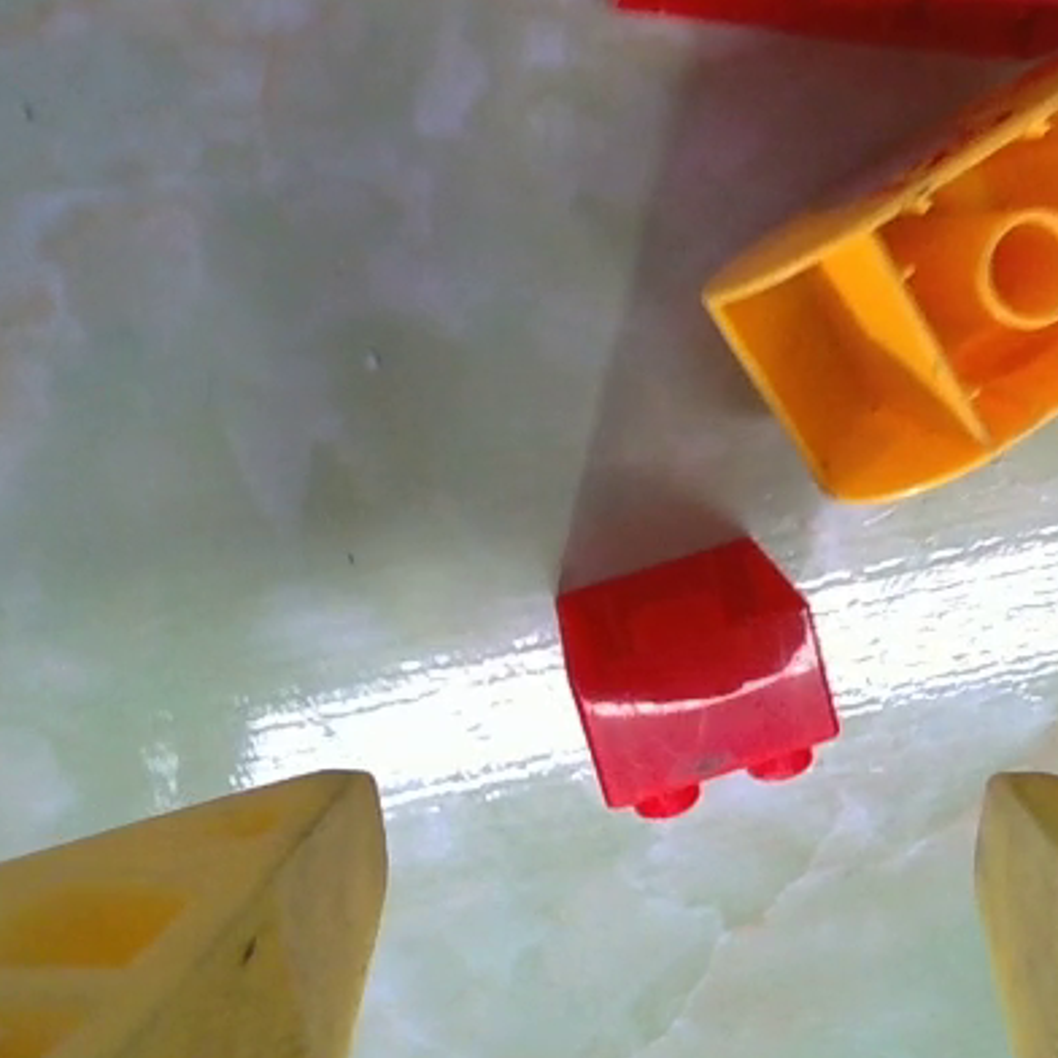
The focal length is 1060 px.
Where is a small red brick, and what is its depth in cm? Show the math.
Pixel: (694, 673)
Opposite edges: (581, 715), (816, 644)
Size in the image = √((816 − 581)² + (715 − 644)²) = 245 px
Real size ≈ 3.2 cm
Depth = focal length × real size ÷ size in the image = 1060 × 3.2 ÷ 245 = 13.8 cm
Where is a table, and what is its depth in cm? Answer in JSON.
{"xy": [128, 322], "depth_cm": 14.4}
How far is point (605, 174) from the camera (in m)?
0.151
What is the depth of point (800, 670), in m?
0.138
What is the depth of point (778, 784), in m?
0.170
